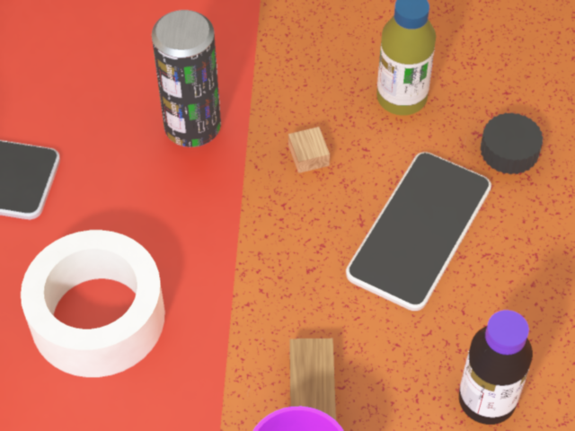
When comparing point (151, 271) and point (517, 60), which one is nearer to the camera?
point (151, 271)

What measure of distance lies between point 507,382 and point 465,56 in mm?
393

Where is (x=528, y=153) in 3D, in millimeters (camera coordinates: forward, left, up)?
(1148, -216, 56)

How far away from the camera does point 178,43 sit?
107.2 centimetres

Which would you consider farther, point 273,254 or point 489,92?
point 489,92

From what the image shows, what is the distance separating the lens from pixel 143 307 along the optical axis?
1.031 meters

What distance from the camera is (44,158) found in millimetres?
1163

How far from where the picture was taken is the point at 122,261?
41.89 inches

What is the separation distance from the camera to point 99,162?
117.0cm

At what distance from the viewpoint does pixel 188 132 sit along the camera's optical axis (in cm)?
115.5

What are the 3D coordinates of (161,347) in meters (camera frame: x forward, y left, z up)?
(1.065, 0.105, -0.109)

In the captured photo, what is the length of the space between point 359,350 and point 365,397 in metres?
0.043

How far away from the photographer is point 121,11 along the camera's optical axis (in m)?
1.273

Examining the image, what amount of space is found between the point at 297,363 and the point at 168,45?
11.23 inches

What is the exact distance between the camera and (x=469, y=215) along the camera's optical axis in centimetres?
112.8

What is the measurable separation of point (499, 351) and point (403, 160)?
0.279 meters

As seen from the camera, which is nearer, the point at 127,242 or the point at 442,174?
the point at 127,242
